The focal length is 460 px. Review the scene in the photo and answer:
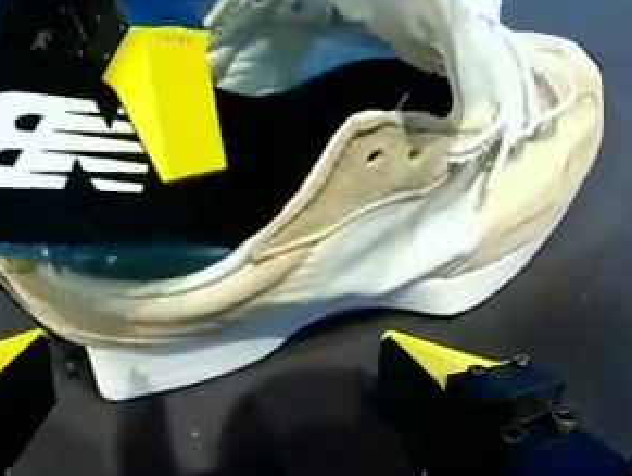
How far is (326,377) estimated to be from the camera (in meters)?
0.188

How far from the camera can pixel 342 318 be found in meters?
0.200

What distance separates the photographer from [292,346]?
0.195 meters

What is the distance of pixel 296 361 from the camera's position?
19.1cm

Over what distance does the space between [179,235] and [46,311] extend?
53mm

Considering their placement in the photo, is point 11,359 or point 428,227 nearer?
point 11,359

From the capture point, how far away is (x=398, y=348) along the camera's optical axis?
11.3 centimetres

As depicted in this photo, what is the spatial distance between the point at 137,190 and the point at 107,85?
33mm

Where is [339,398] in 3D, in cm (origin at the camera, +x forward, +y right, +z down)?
(18.4, 1.2, 6.7)

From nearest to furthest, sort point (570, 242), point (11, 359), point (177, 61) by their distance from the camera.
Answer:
1. point (11, 359)
2. point (177, 61)
3. point (570, 242)

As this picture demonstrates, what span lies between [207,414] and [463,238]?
4.81 inches

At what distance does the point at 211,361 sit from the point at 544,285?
155mm

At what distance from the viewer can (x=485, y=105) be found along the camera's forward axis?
12.7 centimetres

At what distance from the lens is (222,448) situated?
0.173 m

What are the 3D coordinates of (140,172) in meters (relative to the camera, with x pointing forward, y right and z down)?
(0.106, -0.043, -0.016)

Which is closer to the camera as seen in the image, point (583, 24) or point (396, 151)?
point (396, 151)

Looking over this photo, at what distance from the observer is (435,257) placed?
15.7 centimetres

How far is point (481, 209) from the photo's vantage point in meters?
0.160

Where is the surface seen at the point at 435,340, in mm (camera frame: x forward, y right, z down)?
(194, 53, 45)

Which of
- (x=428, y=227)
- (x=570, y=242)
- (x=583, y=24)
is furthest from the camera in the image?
(x=583, y=24)

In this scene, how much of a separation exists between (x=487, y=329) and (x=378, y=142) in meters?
0.126

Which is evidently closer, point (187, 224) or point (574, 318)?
point (187, 224)
